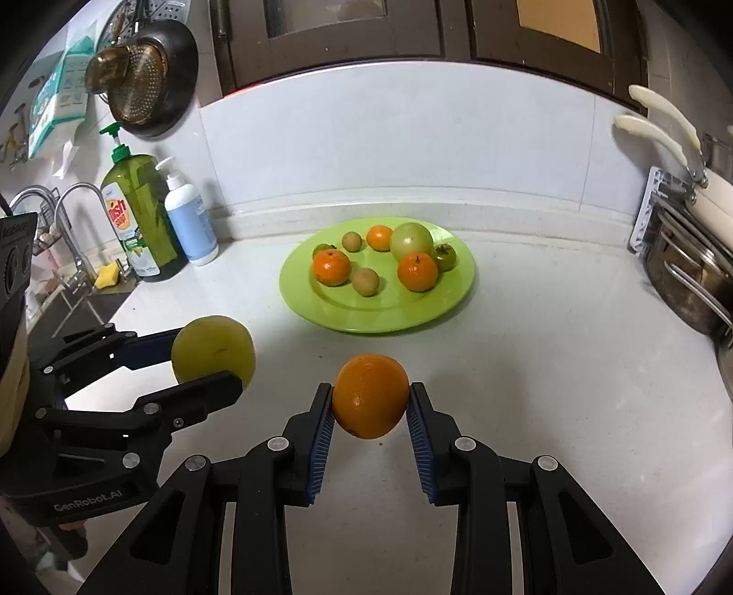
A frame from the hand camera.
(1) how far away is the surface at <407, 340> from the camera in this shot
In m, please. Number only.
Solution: 0.249
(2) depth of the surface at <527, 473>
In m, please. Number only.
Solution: 0.063
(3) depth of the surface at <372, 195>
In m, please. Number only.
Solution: 0.382
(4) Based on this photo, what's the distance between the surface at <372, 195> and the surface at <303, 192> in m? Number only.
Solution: 0.105
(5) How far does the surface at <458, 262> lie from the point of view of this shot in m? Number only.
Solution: 0.297
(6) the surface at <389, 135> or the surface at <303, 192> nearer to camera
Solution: surface at <389, 135>
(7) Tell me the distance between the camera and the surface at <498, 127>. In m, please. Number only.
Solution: 0.282
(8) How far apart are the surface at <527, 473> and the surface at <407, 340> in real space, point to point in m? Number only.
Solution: 0.188
